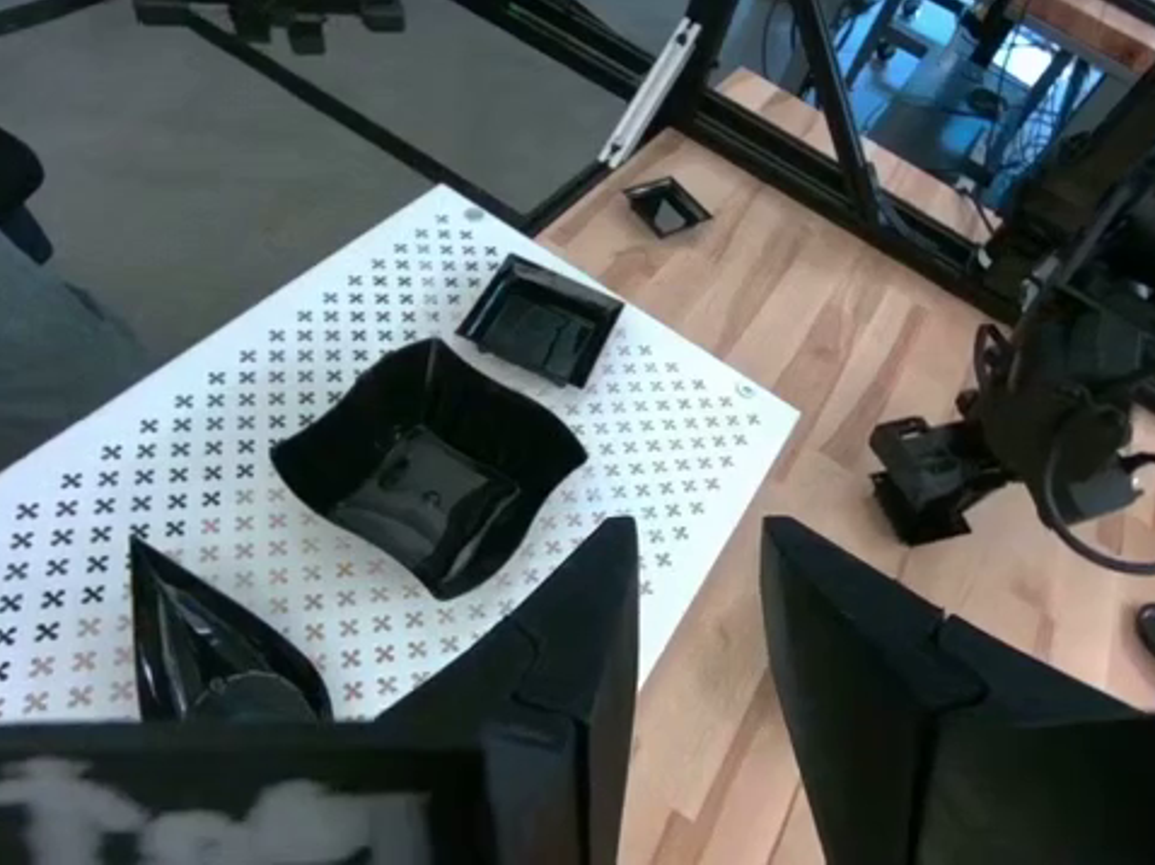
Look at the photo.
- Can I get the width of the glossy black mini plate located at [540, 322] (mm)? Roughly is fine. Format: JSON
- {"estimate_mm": 61}
